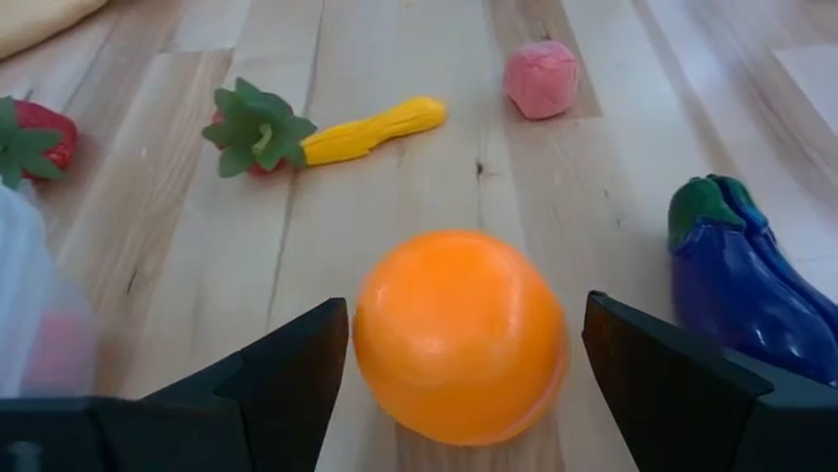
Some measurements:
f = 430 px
Query: Imagine showing someone this image flipped left-to-right; which object would they see farther left, the small strawberry at 39,133 or the orange at 461,332?
Result: The orange.
Query: Reading the picture like a line of English text, which of the small strawberry at 39,133 or the orange at 461,332 would you reach last?
Result: The orange.
Query: Suppose the image is a map with north at the top. Is the small strawberry at 39,133 north of the orange at 461,332?
Result: Yes.
Query: Would the orange at 461,332 need a longer hook than the small strawberry at 39,133 to pull it in to the camera?
Result: No.
